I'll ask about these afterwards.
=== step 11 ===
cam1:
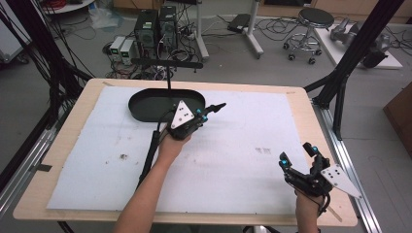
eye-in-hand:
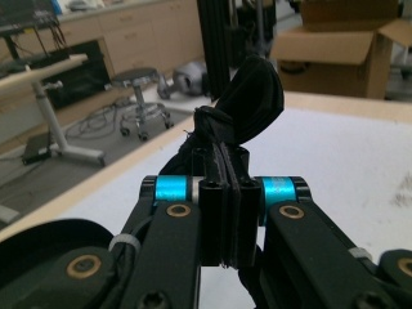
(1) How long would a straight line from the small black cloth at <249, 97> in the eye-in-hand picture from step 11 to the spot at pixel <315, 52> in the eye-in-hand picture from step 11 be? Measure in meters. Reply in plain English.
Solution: Taking depth into account, the small black cloth at <249, 97> in the eye-in-hand picture from step 11 and the spot at pixel <315, 52> in the eye-in-hand picture from step 11 are 1.54m apart.
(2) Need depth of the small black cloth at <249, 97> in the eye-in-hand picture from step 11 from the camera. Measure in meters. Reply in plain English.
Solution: Relative to the camera, the small black cloth at <249, 97> in the eye-in-hand picture from step 11 sits at a depth of 0.12m.
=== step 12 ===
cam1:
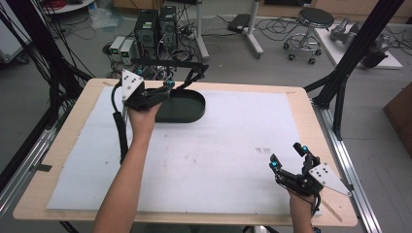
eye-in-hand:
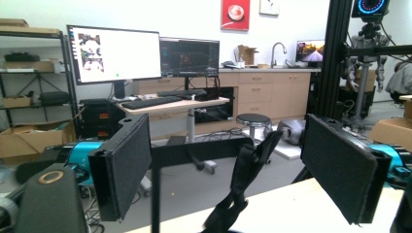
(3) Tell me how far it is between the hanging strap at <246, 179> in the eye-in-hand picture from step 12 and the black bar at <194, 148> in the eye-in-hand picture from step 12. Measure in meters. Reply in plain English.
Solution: Going straight from the hanging strap at <246, 179> in the eye-in-hand picture from step 12 to the black bar at <194, 148> in the eye-in-hand picture from step 12 covers 0.07m.
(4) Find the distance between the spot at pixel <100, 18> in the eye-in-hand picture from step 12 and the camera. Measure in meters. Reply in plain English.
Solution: The z-distance from the camera to the spot at pixel <100, 18> in the eye-in-hand picture from step 12 is 2.48m.
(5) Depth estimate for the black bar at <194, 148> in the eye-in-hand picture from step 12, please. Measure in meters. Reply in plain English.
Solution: The z-distance from the camera to the black bar at <194, 148> in the eye-in-hand picture from step 12 is 0.25m.
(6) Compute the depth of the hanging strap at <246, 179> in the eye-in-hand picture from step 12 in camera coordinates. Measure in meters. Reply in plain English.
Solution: The distance between the lens and the hanging strap at <246, 179> in the eye-in-hand picture from step 12 is 0.23m.
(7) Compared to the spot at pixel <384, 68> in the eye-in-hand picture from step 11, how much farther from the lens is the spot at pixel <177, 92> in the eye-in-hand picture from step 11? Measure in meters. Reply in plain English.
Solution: The depth of the spot at pixel <177, 92> in the eye-in-hand picture from step 11 exceeds that of the spot at pixel <384, 68> in the eye-in-hand picture from step 11 by 0.96m.
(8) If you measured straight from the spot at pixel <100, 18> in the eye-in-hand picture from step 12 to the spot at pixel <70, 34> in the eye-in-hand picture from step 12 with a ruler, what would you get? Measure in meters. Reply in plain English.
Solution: A straight line from the spot at pixel <100, 18> in the eye-in-hand picture from step 12 to the spot at pixel <70, 34> in the eye-in-hand picture from step 12 would be 1.44m long.
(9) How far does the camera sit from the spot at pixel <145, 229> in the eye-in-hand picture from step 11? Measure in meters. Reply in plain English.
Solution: As far as I can tell, the spot at pixel <145, 229> in the eye-in-hand picture from step 11 is 0.07m from the camera.
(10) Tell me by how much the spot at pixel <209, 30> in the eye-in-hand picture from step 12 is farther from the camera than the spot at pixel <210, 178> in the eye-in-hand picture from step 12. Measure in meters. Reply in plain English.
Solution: From the camera, the spot at pixel <209, 30> in the eye-in-hand picture from step 12 is more distant than the spot at pixel <210, 178> in the eye-in-hand picture from step 12 by 1.27m.
